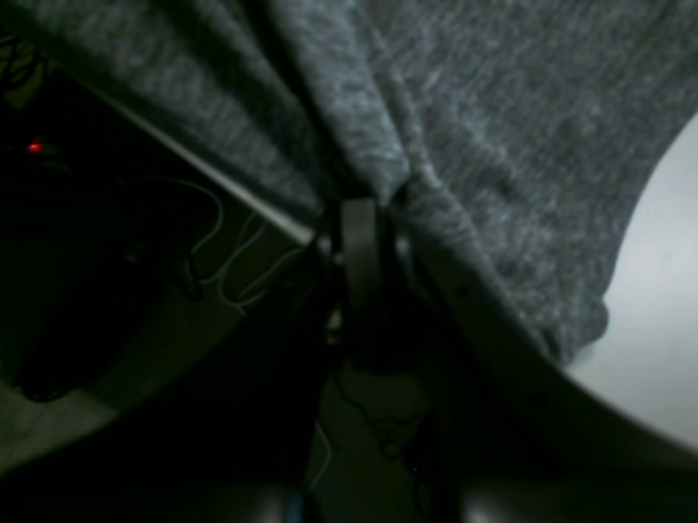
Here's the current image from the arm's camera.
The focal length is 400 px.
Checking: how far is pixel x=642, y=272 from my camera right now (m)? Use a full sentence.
Seen from the camera, pixel x=642, y=272 lies at a depth of 0.134 metres.
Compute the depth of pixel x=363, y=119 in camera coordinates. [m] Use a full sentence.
In this image, the depth of pixel x=363, y=119 is roughly 0.112 metres.
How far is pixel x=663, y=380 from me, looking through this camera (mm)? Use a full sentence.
Pixel x=663, y=380 has a depth from the camera of 138 millimetres.
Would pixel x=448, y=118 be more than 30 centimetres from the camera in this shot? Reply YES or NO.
NO
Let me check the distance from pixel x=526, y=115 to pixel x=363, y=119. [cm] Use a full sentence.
Pixel x=526, y=115 and pixel x=363, y=119 are 5.8 centimetres apart.
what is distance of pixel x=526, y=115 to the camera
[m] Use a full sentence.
Pixel x=526, y=115 is at a depth of 0.128 metres.
